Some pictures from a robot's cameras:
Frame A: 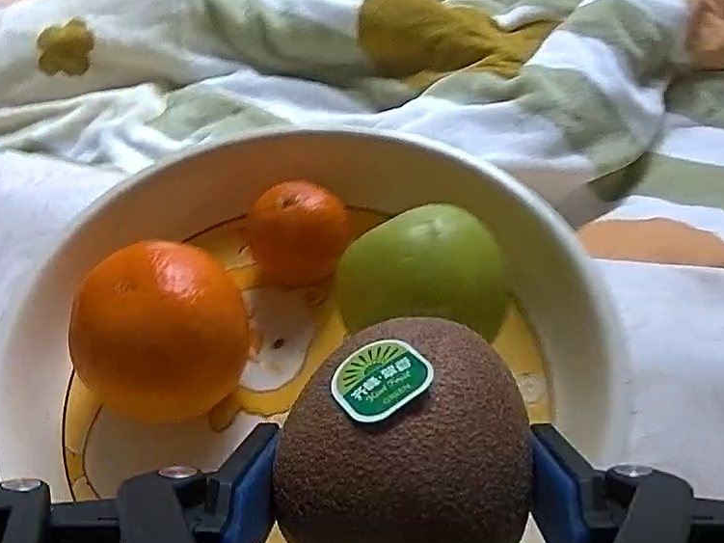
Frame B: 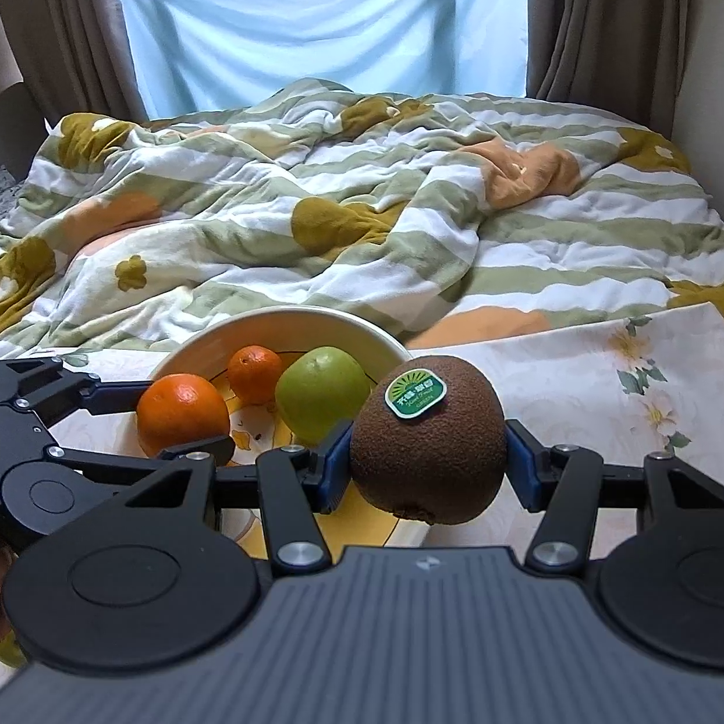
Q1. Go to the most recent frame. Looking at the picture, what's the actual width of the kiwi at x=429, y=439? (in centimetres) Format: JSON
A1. {"value_cm": 4.4}

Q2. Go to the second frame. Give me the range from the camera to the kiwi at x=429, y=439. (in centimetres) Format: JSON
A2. {"value_cm": 11.0}

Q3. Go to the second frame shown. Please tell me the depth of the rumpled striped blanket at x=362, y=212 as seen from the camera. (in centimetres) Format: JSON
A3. {"value_cm": 65.3}

